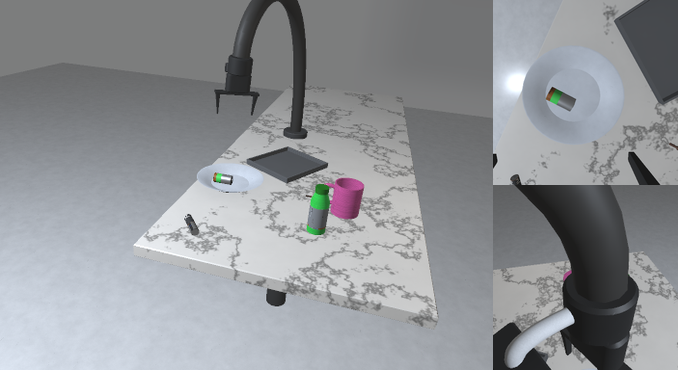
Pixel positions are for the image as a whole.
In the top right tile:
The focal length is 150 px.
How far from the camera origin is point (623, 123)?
31.0cm

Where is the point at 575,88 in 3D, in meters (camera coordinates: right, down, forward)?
(-0.020, -0.008, 0.288)

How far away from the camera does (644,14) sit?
0.858 ft

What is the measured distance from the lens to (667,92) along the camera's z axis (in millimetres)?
294

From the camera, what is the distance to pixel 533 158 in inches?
12.84

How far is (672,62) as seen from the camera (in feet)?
0.923

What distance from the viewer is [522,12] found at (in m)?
0.981

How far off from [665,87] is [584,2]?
20.8 centimetres

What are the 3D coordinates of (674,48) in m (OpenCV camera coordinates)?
(0.151, -0.075, 0.276)

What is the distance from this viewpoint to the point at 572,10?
259 mm

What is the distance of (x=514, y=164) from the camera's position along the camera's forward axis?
0.329 m

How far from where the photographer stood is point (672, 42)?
0.898ft

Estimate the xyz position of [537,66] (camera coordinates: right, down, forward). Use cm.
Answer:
(-8.5, -4.6, 26.2)
